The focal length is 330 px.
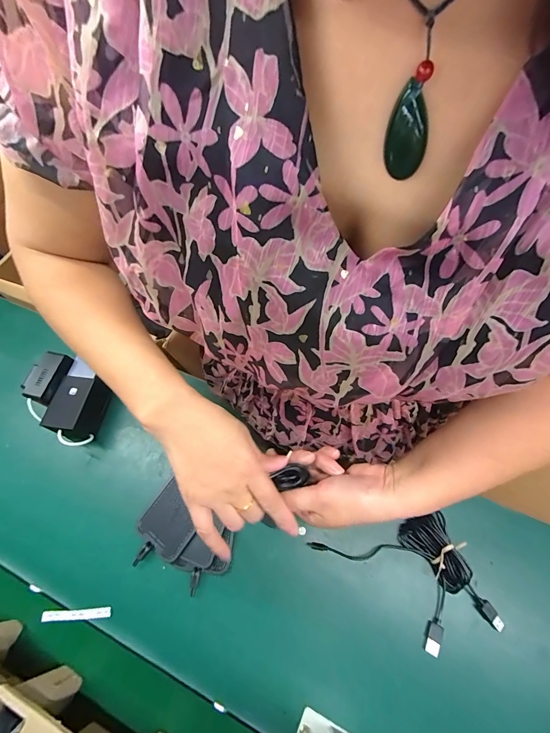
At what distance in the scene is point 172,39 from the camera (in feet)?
0.396

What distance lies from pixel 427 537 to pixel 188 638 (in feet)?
1.068

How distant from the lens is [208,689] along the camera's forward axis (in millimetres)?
382

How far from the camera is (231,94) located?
0.130m

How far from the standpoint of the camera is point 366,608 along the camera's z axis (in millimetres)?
408

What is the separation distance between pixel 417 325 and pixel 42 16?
0.222 meters

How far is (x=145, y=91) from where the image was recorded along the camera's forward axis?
130 mm

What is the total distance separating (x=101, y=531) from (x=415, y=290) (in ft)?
1.641

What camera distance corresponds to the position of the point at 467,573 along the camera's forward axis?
39.2cm

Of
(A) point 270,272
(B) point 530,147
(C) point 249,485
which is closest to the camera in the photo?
(B) point 530,147

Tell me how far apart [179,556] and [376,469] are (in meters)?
0.297

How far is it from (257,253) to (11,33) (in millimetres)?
135

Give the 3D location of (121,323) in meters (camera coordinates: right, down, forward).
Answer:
(-0.129, -0.036, 0.274)

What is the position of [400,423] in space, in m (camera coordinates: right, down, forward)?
(0.122, 0.056, 0.318)

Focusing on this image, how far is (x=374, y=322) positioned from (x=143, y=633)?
475 mm

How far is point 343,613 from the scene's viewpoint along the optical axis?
40.4 cm

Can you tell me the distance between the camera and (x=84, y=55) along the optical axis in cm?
13.6

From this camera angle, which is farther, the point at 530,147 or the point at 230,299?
the point at 230,299

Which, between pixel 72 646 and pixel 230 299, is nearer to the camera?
pixel 230 299

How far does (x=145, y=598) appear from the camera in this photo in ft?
1.366

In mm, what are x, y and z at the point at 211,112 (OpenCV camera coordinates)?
(-27, -106, 136)

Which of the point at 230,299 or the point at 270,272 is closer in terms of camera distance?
the point at 270,272

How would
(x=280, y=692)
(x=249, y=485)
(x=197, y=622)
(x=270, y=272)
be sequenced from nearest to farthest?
1. (x=270, y=272)
2. (x=249, y=485)
3. (x=280, y=692)
4. (x=197, y=622)
